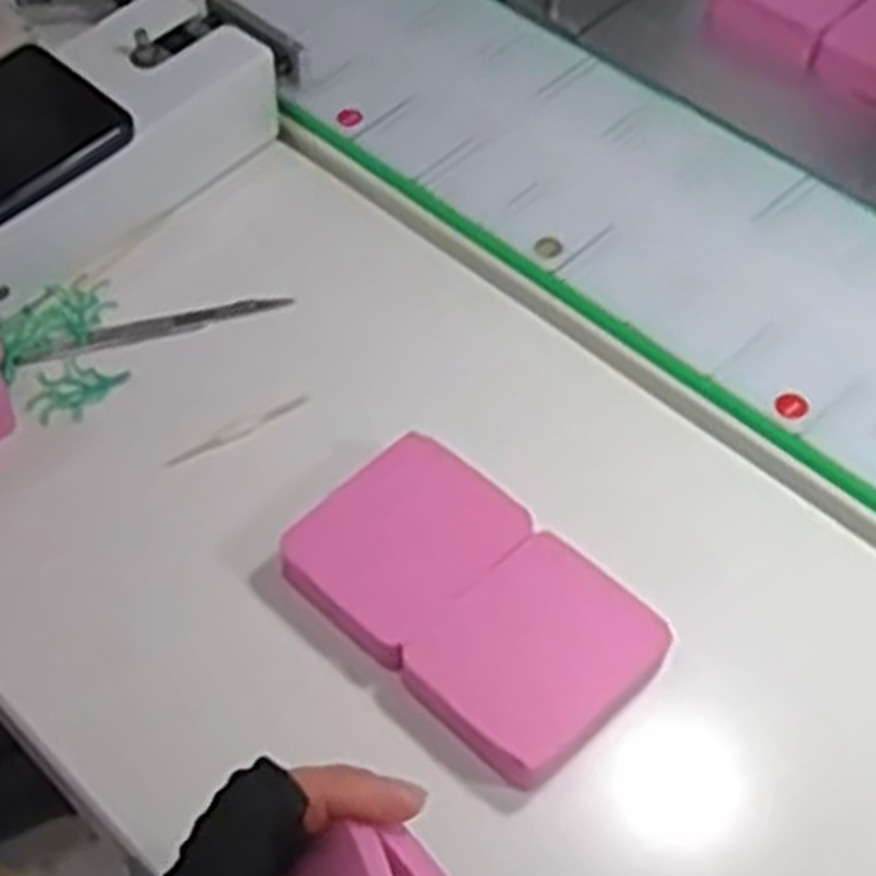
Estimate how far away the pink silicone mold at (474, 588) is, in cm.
42.8
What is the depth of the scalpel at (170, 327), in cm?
51.4
